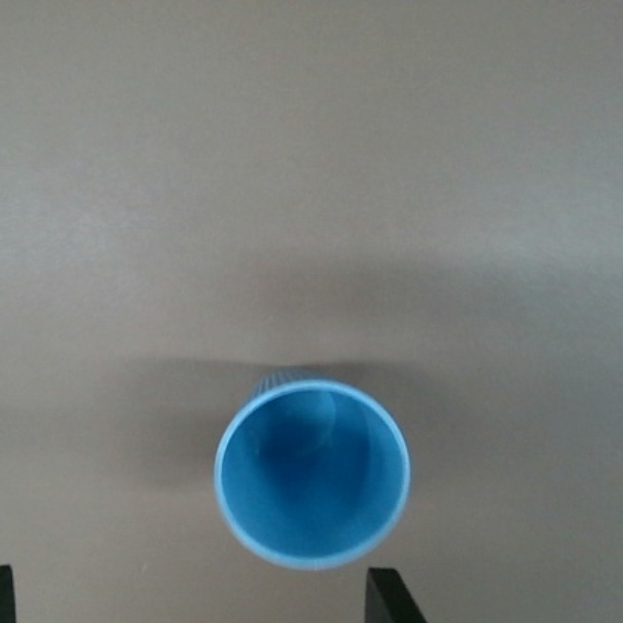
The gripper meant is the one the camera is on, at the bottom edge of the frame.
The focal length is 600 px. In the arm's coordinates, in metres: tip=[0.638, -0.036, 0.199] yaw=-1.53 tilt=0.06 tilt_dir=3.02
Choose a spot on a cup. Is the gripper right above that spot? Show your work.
Cup: pixel (312, 461)
Where the gripper would land: (212, 436)
Error right in the picture ≈ 0.057 m
Error up in the picture ≈ -0.013 m
Picture right, in the arm's axes = (cos(yaw), sin(yaw)) = (cos(-1.53), sin(-1.53)) = (0.041, -0.999)
Picture up, in the arm's axes = (-sin(yaw), cos(yaw)) = (0.999, 0.041)
Move = error right × picture right + error up × picture up = 0.057 × (0.041, -0.999) + (-0.013) × (0.999, 0.041) = (-0.011, -0.057) m
New position = tip + move = (0.638, -0.036) + (-0.011, -0.057) = (0.627, -0.093) m
Length of the move = √((-0.011)² + (-0.057)²) = 0.058 m
Lined up (within 0.02 m)? 0.058 ≥ 0.02, so no
